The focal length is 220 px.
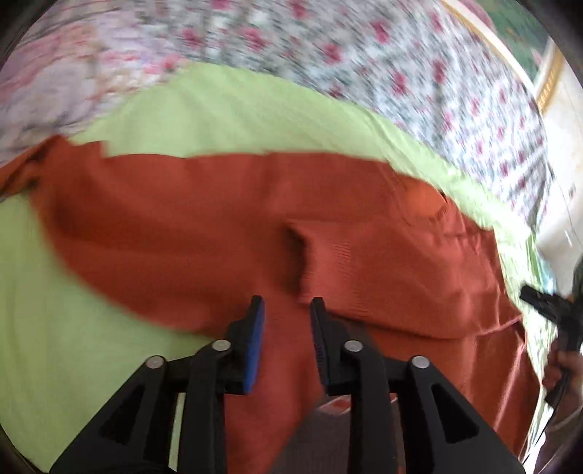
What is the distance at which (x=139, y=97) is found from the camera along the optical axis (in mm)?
245

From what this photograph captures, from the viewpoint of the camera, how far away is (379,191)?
0.266m

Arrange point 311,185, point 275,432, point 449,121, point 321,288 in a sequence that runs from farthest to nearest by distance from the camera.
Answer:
point 449,121 > point 311,185 > point 321,288 > point 275,432

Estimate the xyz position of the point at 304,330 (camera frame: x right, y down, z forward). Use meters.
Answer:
(0.012, 0.057, 0.143)

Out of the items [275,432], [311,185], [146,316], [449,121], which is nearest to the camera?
[275,432]

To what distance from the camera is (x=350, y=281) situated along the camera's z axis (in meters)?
0.179

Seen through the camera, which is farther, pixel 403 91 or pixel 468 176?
pixel 468 176

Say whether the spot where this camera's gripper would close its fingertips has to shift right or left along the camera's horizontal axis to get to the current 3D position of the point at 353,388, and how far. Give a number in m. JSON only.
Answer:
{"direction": "right", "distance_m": 0.023}

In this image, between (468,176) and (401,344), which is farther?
(468,176)

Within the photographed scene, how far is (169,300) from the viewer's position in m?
0.131

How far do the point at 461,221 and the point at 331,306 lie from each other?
359 mm

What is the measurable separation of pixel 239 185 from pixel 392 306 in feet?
0.597

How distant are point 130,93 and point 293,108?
28.4cm

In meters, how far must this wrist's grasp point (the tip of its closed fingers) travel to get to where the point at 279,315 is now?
0.019

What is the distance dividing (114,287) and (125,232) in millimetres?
45

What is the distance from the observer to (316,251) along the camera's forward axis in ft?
0.590

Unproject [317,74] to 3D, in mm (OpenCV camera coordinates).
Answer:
(58, -319, 330)

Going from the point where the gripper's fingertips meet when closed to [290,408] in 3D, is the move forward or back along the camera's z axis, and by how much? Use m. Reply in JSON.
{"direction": "back", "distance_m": 0.019}

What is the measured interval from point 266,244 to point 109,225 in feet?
0.439

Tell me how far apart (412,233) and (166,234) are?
0.925 ft

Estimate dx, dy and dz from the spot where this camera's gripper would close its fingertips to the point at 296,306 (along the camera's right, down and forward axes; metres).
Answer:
(0.007, 0.008, 0.022)

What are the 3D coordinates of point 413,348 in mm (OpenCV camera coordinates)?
(116, 95, 167)

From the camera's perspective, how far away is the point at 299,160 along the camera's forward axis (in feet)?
0.822

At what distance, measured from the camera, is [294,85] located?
1.134 feet

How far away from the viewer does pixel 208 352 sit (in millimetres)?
70

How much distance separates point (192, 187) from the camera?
0.646 feet

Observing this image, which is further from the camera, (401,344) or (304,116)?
(304,116)
